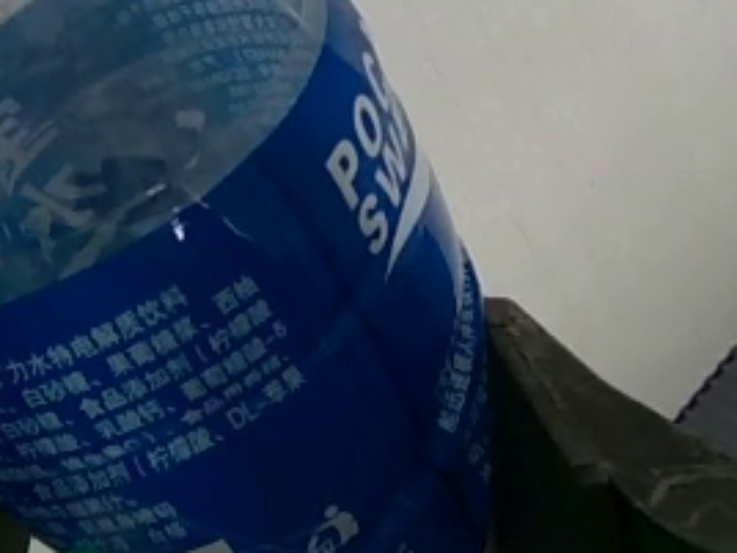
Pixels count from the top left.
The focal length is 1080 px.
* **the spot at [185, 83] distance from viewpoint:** 8 centimeters
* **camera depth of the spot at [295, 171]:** 8 centimeters
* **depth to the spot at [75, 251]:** 8 centimeters
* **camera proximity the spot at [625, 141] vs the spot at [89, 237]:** the spot at [89, 237]
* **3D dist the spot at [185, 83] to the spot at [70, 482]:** 3 centimeters
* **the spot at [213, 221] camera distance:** 8 centimeters
